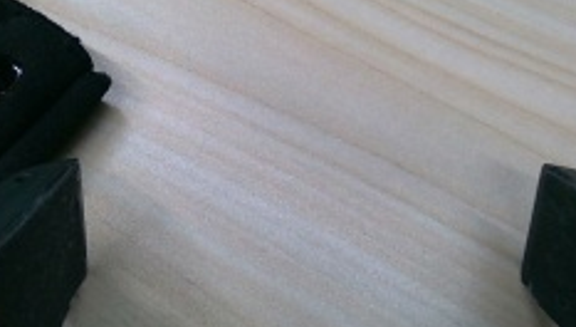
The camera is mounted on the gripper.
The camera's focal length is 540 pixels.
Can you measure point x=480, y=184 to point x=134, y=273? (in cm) 7.3 cm.
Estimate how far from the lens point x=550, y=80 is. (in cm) 12.9 cm.
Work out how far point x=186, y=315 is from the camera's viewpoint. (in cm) 10.0 cm.
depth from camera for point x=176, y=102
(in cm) 12.0 cm.
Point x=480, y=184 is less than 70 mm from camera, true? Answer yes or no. No.
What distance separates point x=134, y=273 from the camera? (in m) 0.103 m.
